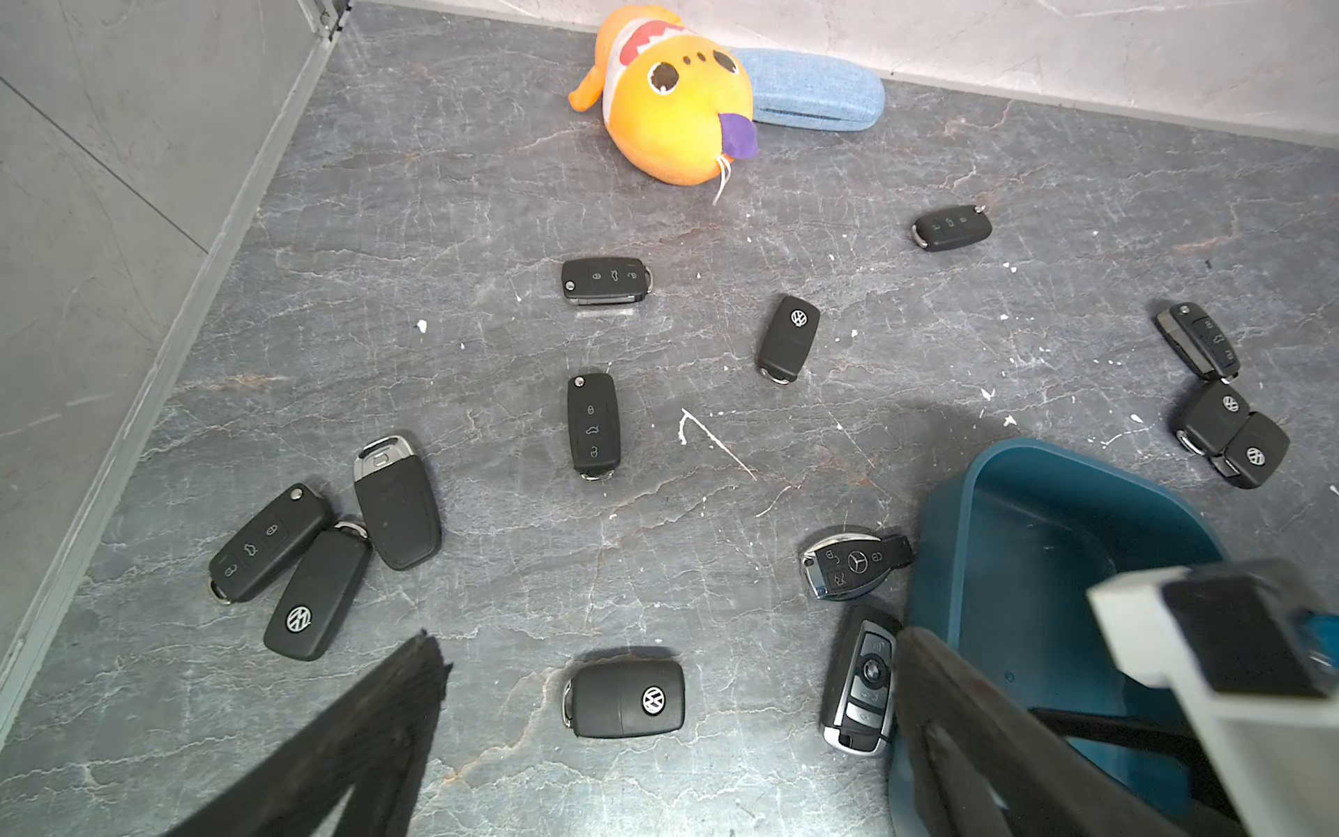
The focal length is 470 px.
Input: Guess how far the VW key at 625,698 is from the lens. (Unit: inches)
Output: 10.3 in
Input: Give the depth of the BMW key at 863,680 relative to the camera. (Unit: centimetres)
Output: 27.4 cm
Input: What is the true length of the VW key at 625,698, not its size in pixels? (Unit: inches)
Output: 2.7 in
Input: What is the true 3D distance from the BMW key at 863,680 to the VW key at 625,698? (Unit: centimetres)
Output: 13.9 cm
